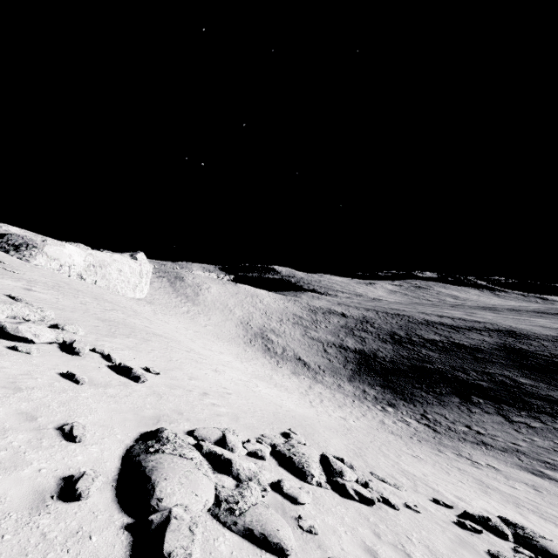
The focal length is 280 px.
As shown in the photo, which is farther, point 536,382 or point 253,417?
point 536,382

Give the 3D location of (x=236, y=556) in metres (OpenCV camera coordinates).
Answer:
(-0.66, 4.32, 4.34)

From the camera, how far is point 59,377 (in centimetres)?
796

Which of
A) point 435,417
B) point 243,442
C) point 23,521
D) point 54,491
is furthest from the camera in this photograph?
point 435,417

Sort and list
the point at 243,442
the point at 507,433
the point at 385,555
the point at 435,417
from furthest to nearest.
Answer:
1. the point at 435,417
2. the point at 507,433
3. the point at 243,442
4. the point at 385,555

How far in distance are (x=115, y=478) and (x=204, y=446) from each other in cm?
209

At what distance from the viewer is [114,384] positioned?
30.3ft

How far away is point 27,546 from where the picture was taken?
3.30 meters

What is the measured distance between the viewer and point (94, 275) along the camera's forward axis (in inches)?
1486

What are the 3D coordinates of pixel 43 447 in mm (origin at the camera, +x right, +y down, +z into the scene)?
(-4223, 3021, 4996)

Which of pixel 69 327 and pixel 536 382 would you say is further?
pixel 536 382

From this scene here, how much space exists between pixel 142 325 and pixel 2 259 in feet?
47.8

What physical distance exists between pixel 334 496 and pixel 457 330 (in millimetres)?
80217

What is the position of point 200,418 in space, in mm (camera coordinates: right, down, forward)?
(-2718, 4844, 9719)

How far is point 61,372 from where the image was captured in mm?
8344

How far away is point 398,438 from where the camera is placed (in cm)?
2520

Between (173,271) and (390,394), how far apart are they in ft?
202

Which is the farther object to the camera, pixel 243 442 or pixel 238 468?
pixel 243 442

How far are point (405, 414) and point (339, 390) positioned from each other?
31.3 feet

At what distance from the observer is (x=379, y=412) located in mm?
33844

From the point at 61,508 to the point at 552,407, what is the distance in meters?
49.7

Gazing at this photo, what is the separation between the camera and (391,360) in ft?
177

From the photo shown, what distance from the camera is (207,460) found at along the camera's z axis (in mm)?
6418
